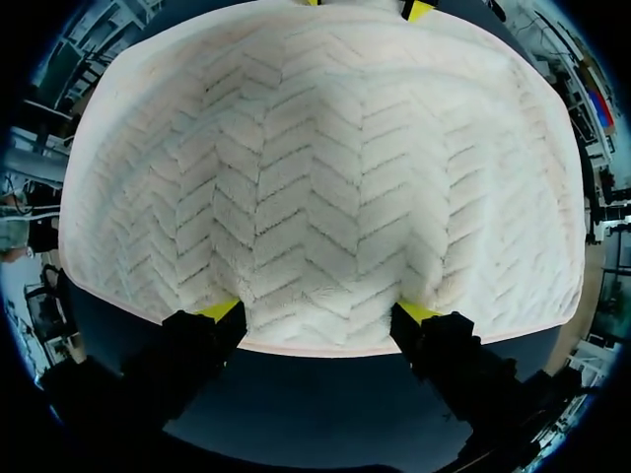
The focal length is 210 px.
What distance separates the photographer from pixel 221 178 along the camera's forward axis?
101mm

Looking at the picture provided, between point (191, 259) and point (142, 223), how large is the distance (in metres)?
0.056

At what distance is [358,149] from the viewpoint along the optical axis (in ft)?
0.323

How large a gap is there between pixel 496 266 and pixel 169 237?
206 millimetres

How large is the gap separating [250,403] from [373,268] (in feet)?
0.418

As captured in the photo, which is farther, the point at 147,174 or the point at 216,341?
the point at 147,174

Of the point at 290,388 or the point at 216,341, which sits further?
the point at 290,388

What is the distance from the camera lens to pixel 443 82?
9.5 cm

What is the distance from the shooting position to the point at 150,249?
10.5 centimetres

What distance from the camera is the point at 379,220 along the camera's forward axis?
0.098 meters

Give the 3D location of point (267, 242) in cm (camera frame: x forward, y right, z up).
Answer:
(10.0, -2.6, -0.4)

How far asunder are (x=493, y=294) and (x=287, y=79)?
18.8cm

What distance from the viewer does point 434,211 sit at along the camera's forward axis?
0.097 m

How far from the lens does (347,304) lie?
9.9 centimetres

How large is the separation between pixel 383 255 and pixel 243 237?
71 millimetres

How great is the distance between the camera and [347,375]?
102 mm

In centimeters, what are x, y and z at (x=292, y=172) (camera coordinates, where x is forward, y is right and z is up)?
(10.0, -1.4, 3.1)

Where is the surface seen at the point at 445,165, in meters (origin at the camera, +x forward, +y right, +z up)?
(0.097, 0.070, 0.039)

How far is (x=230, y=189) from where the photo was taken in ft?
0.332

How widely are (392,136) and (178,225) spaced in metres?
0.132

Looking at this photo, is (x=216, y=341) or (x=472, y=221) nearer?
(x=216, y=341)
